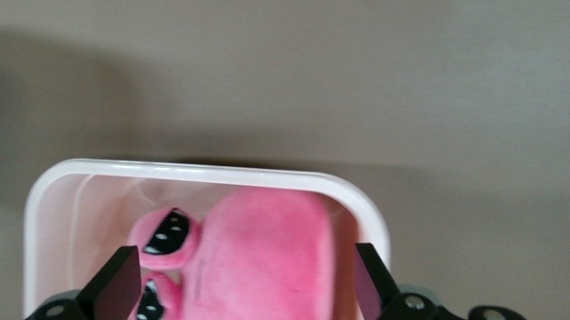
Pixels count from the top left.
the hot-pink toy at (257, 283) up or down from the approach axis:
down
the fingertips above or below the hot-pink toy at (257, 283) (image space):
above
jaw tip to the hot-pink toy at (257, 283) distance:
15.6 cm
